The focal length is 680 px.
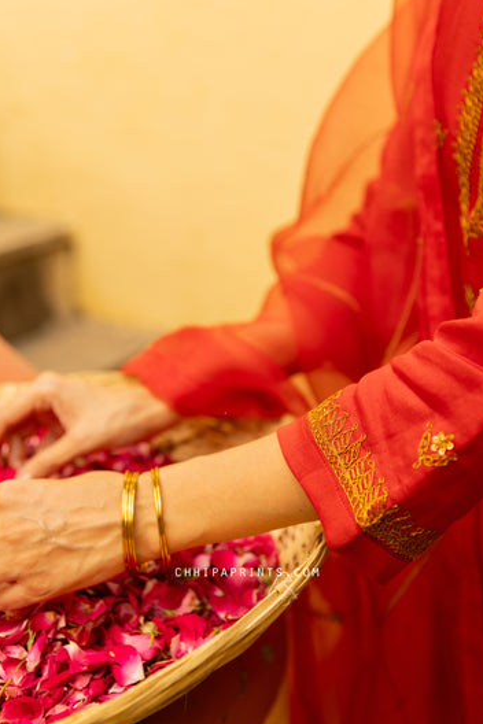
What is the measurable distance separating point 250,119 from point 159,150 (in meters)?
0.18

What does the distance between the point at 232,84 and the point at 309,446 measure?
83 centimetres

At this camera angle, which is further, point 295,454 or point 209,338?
point 209,338

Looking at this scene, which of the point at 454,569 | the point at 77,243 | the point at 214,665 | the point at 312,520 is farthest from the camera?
the point at 77,243

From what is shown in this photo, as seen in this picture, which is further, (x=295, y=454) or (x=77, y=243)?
(x=77, y=243)

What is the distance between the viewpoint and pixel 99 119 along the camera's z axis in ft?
3.99

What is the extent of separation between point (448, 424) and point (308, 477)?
104mm

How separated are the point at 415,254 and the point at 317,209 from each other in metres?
0.13

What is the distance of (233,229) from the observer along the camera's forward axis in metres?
1.24

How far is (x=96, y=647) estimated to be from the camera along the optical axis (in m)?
0.50

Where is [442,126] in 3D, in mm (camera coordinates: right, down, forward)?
(168, -196, 569)

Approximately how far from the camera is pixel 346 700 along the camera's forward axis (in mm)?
751

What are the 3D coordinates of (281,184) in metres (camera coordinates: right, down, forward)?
(0.07, -0.30, 1.17)

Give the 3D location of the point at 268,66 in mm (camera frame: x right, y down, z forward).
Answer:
(43, -474, 1095)

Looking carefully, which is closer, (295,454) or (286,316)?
(295,454)

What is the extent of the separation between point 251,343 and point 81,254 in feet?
2.44

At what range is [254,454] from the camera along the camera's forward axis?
492 millimetres

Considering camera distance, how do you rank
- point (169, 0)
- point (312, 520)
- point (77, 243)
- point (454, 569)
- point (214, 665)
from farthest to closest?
1. point (77, 243)
2. point (169, 0)
3. point (454, 569)
4. point (312, 520)
5. point (214, 665)

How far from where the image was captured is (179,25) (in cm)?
111

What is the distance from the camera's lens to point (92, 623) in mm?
510

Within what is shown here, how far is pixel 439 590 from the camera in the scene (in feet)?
2.10

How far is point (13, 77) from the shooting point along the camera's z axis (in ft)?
3.78

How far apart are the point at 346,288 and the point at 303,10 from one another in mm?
535
